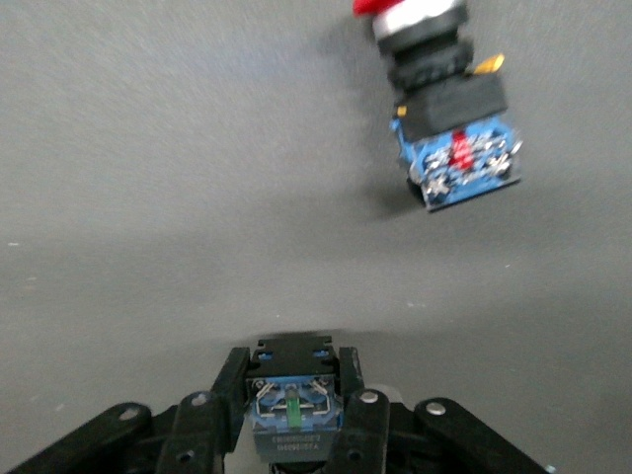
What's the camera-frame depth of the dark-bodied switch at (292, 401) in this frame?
13.3 cm
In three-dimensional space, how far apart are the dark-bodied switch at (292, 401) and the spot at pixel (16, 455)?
17.3 cm
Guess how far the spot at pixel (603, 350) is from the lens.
17.7 cm
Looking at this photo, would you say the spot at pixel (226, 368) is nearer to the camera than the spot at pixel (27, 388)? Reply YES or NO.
YES
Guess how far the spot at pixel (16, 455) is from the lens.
20.0 cm
